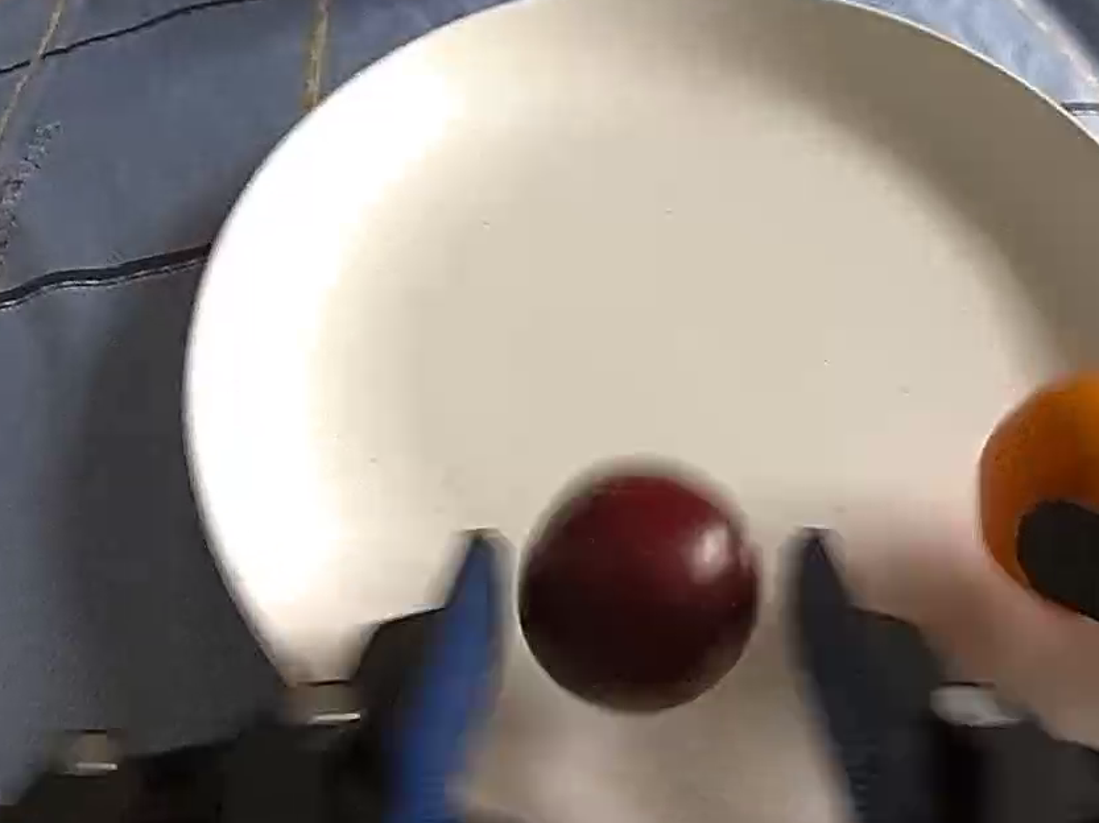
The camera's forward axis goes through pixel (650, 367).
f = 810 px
How many centimeters is the dark red plum from the camera along each axis? The axes are x right, y down, z forward; give signed x, y, z. (-0.1, 3.4, 11.1)
